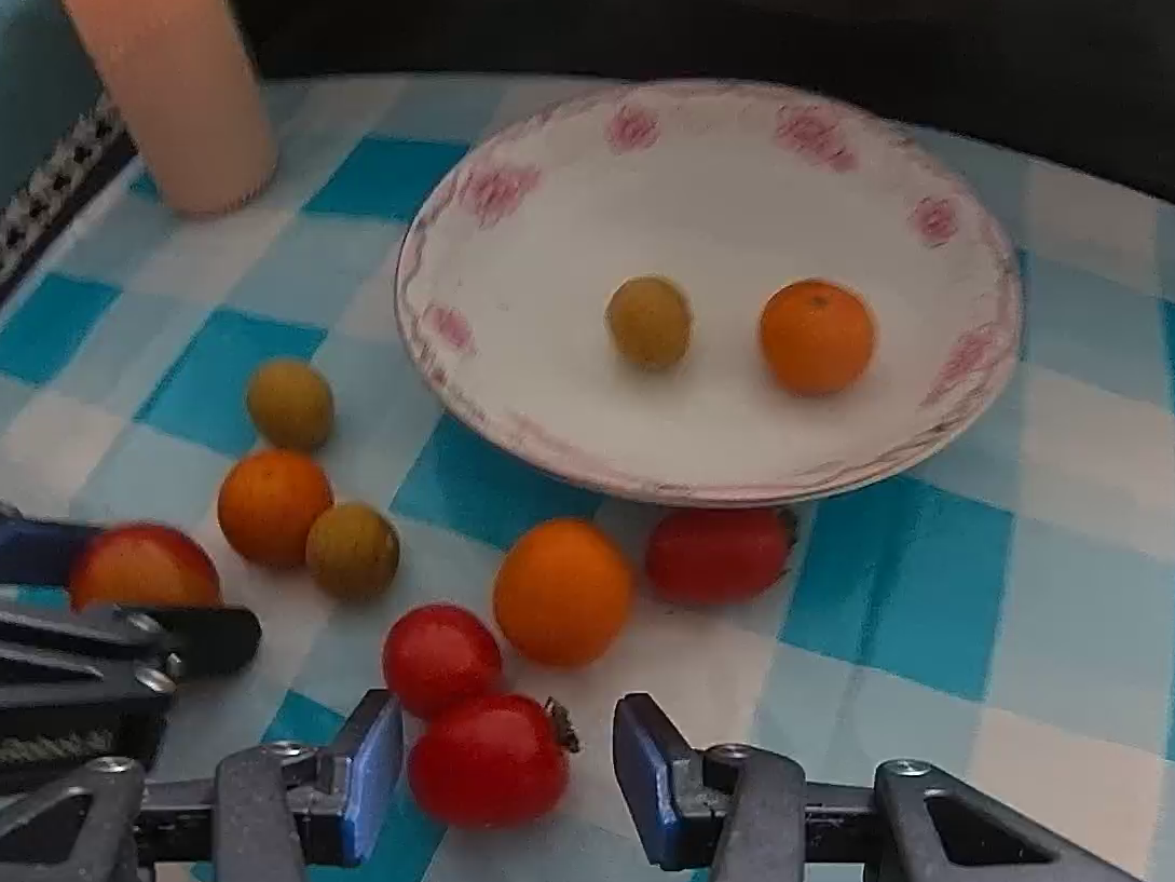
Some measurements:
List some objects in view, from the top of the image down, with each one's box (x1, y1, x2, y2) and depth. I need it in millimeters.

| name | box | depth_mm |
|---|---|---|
| white floral plate | [395, 82, 1022, 506] | 254 |
| green olive | [605, 275, 692, 371] | 211 |
| orange tomato | [759, 280, 875, 396] | 198 |
| green olive | [245, 358, 334, 452] | 231 |
| orange tomato | [217, 450, 333, 569] | 209 |
| orange tomato | [492, 518, 633, 668] | 178 |

